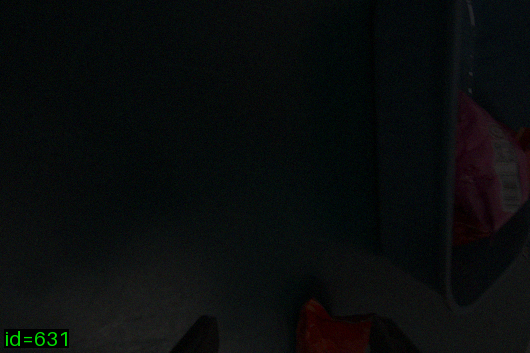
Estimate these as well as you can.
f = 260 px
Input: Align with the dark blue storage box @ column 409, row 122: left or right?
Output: Right
